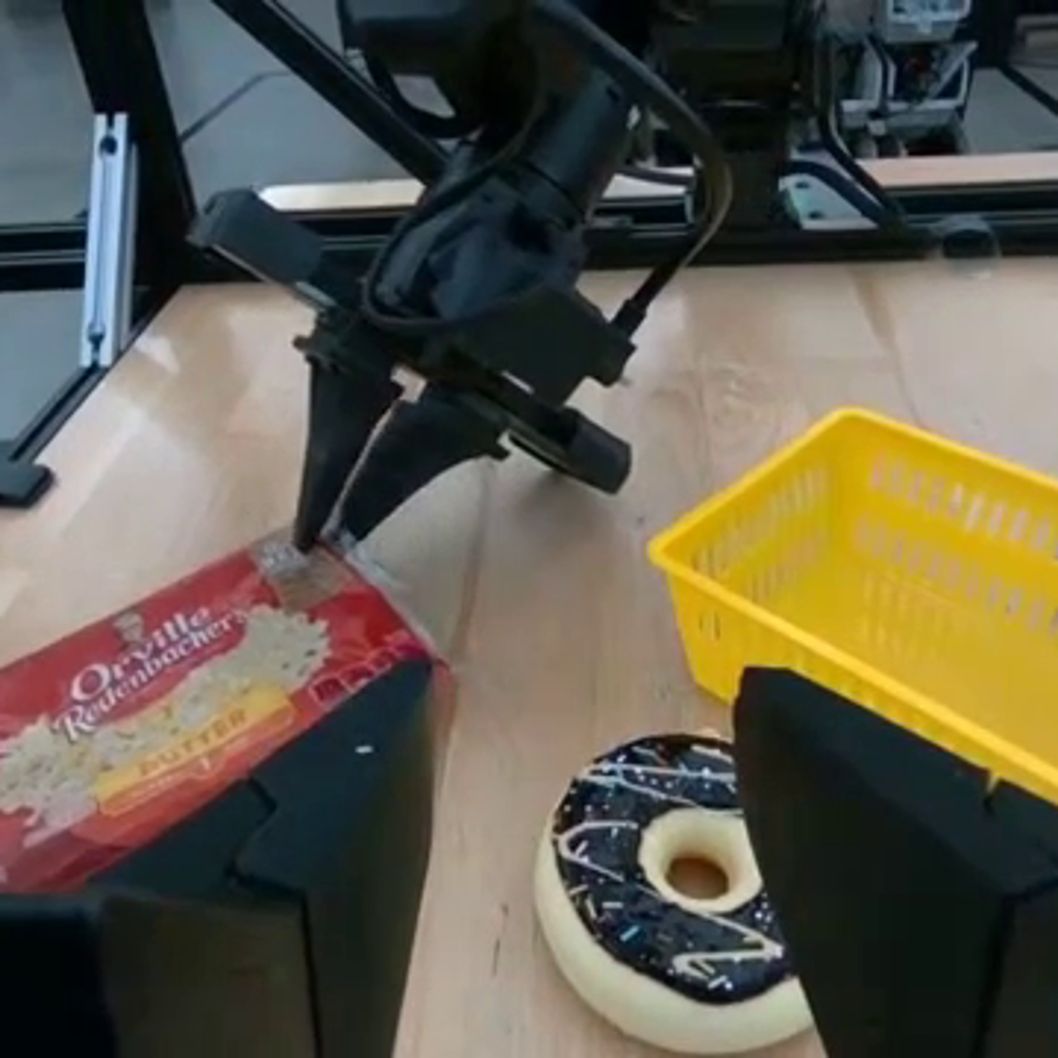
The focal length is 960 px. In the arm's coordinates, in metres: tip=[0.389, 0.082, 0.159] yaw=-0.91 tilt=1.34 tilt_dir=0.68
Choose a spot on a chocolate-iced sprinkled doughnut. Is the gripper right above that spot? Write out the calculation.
Chocolate-iced sprinkled doughnut: pixel (686, 880)
Where the gripper would land: below the image
Gap right in the image ≈ 0.025 m
Gap up in the image ≈ 0.070 m
Image right, in the arm's axes = (cos(yaw), sin(yaw)) = (cos(-0.91), sin(-0.91)) = (0.614, -0.790)
Image up, in the arm's axes = (-sin(yaw), cos(yaw)) = (0.790, 0.614)
Move = gap right * image right + gap up * image up = 0.025 * (0.614, -0.790) + 0.070 * (0.790, 0.614) = (0.071, 0.023) m
New position = tip + move = (0.389, 0.082) + (0.071, 0.023) = (0.460, 0.105) m
Length of the move = sqrt(0.071^2 + 0.023^2) = 0.075 m
Lined up (within 0.02 m)? 0.075 >= 0.02, so no
